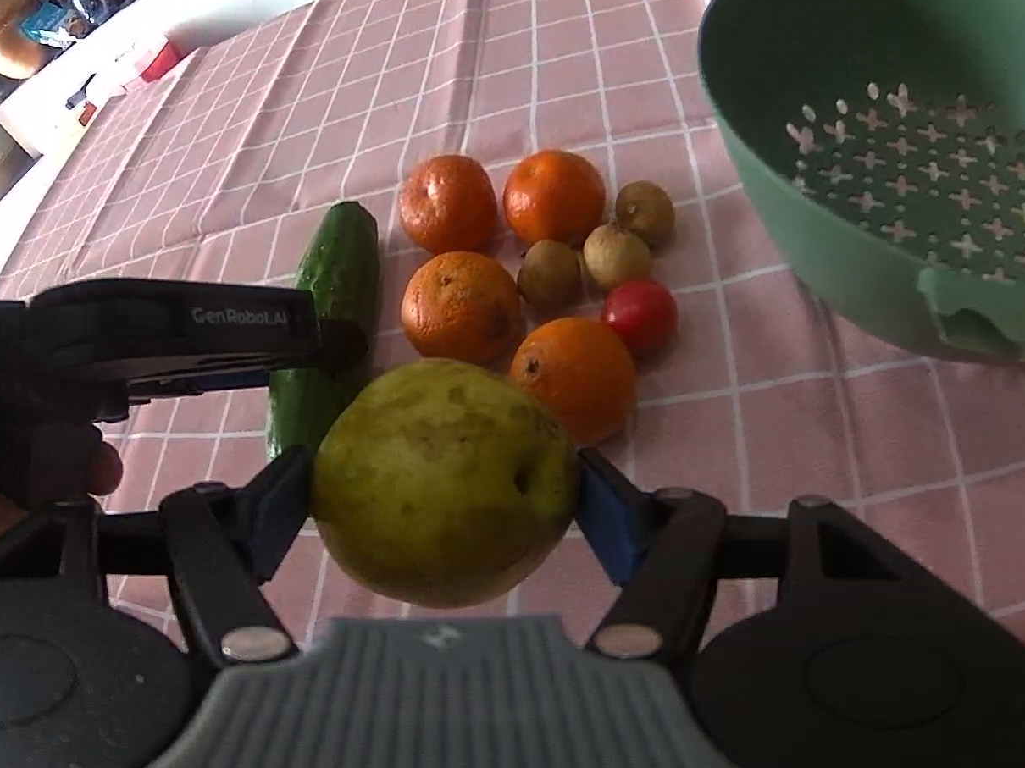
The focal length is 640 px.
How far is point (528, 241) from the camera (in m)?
0.256
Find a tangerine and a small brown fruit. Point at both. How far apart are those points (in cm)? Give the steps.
Tangerine: at (554, 191), depth ≈ 24.4 cm
Small brown fruit: at (644, 211), depth ≈ 23.7 cm
Difference in the image plane ≈ 3.6 cm
Depth difference = 24.4 - 23.7 = 0.7 cm
Distance = √(difference in the image plane² + depth difference²) = √(3.6² + 0.7²) = 3.7 cm
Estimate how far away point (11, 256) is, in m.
0.571
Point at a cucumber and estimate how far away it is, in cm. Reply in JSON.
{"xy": [342, 264], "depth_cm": 27.4}
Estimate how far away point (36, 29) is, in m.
1.759
